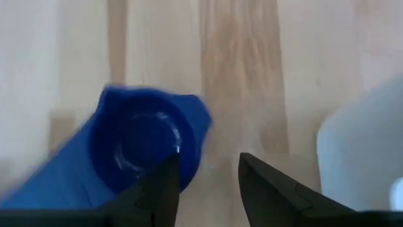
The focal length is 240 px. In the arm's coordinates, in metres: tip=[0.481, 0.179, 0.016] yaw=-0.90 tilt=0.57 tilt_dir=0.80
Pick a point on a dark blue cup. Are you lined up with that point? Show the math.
Dark blue cup: pixel (143, 148)
Going straight down, the gripper lands at: (209, 164)
Gap right in the image ≈ -0.031 m
Gap up in the image ≈ 0.007 m
Image right, in the arm's axes = (cos(yaw), sin(yaw)) = (cos(-0.90), sin(-0.90)) = (0.622, -0.783)
Image up, in the arm's axes = (-sin(yaw), cos(yaw)) = (0.783, 0.622)
Move = gap right × image right + gap up × image up = -0.031 × (0.622, -0.783) + 0.007 × (0.783, 0.622) = (-0.014, 0.029) m
New position = tip + move = (0.481, 0.179) + (-0.014, 0.029) = (0.467, 0.208) m
Distance to move = √((-0.014)² + 0.029²) = 0.032 m
Lined up (within 0.02 m)? 0.032 ≥ 0.02, so no
